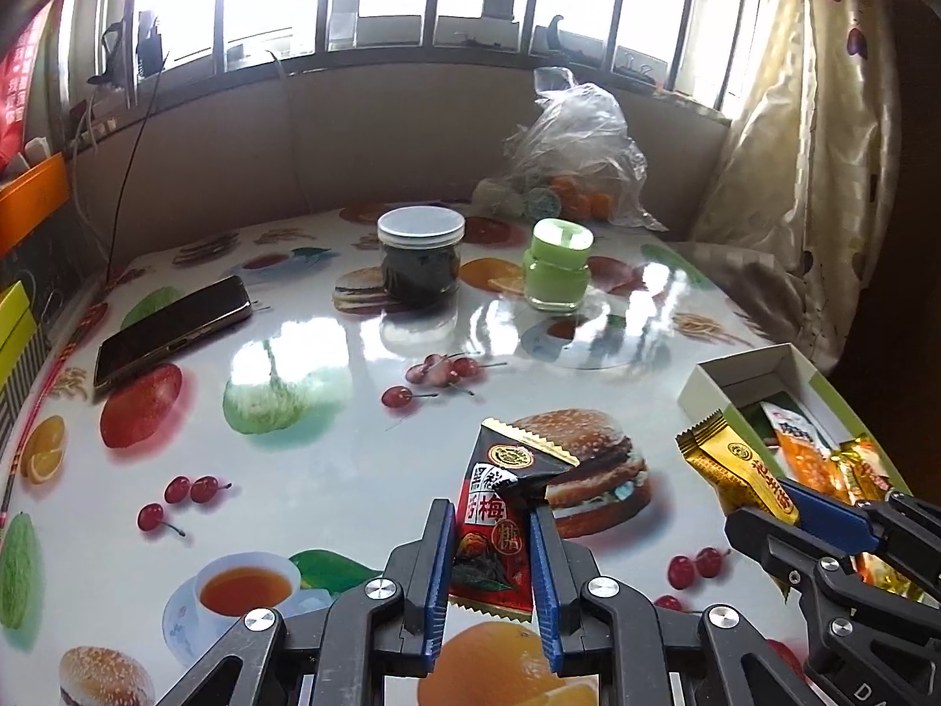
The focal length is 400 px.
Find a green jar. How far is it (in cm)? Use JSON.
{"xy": [558, 264], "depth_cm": 29.0}
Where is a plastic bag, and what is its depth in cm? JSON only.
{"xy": [571, 163], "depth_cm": 39.7}
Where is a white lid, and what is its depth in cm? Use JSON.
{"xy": [421, 226], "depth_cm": 28.3}
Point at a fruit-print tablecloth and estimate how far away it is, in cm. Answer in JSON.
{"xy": [334, 430], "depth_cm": 22.1}
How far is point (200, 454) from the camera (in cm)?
19.6
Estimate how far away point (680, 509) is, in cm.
20.7
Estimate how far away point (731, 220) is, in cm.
59.7
